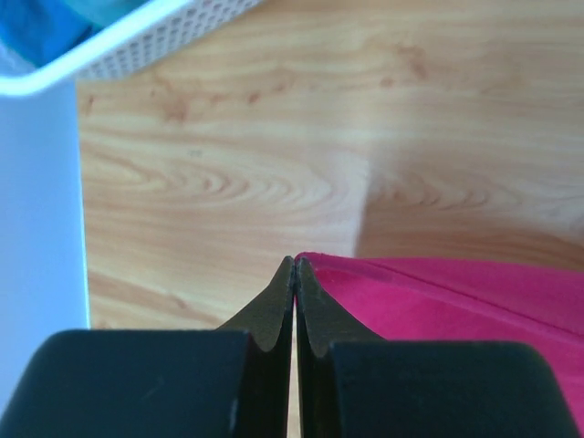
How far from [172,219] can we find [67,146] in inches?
5.38

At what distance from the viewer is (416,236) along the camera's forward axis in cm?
24.2

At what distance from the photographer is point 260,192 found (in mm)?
275

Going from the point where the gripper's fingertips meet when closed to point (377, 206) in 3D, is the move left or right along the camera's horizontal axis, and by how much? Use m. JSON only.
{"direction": "right", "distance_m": 0.056}

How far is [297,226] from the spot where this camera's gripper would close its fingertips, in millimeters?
122

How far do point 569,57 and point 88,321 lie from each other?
46.0cm

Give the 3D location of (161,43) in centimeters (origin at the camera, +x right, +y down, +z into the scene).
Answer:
(-9.4, -12.2, 24.1)

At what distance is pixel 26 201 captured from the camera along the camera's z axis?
339mm

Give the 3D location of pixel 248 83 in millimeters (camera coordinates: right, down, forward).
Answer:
(-37, -102, 262)

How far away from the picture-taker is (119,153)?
1.030ft

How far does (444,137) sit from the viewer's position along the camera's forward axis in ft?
0.739

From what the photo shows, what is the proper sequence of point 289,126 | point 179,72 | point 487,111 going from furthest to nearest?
point 179,72 > point 289,126 > point 487,111

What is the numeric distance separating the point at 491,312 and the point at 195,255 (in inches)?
9.02

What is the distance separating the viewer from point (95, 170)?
0.327 m

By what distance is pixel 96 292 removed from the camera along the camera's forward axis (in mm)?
355

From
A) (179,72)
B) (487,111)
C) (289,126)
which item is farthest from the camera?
(179,72)

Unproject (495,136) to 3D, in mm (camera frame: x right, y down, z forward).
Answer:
(121, -52, 216)

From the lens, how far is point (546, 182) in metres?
0.211

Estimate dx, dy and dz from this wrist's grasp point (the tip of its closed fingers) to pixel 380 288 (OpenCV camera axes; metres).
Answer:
(0.058, 0.026, 0.099)

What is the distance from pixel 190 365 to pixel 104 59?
257 millimetres

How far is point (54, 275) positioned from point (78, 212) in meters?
0.072

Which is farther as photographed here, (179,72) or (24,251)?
(24,251)

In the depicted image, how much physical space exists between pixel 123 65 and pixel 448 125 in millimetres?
233

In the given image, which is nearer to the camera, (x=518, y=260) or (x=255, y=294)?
(x=518, y=260)

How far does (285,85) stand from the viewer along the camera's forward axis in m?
0.253

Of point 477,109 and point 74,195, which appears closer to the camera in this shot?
point 477,109

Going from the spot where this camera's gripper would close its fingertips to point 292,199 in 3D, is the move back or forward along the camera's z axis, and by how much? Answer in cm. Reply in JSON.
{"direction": "forward", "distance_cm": 11.8}
